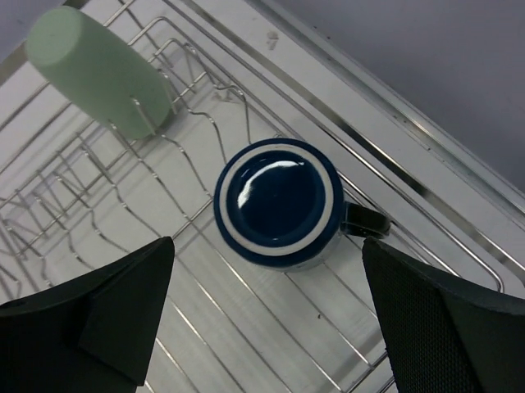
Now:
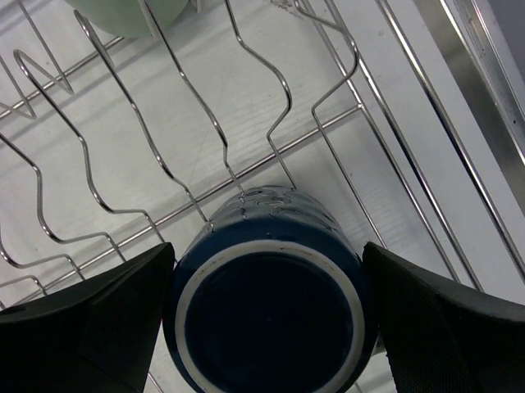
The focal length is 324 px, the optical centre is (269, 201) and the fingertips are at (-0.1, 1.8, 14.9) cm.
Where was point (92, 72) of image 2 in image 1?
[123, 167]
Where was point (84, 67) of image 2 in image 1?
[117, 164]
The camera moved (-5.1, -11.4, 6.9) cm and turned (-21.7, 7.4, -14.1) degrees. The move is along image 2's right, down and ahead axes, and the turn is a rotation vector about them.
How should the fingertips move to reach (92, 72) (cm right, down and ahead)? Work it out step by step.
In image 1: (123, 167)
Lens distortion: small
Corrected for the turn = (123, 167) rotated by (21.7, -7.4, 14.1) degrees = (75, -28)
Parallax in y = -28 - 72 = -100 px
Pixels from centre = -28 - 201 = -229 px
Depth = (focal length * move down - pixels from centre * move ahead) / parallax = (324 * (-11.4) - (-229) * 6.9) / (-100) = (-3693.6 - (-1580.1)) / (-100) = -2113.5 / (-100) = 21.1 cm
Right of the camera ~ -11.7 cm
Down from the camera ~ -8.6 cm
Offset = (right, down, depth) - fingertips = (-11.7, -8.6, 21.1) - (-0.1, 1.8, 14.9) = (-11.6, -10.4, 6.2) cm
Is that point where the fingertips would close? no
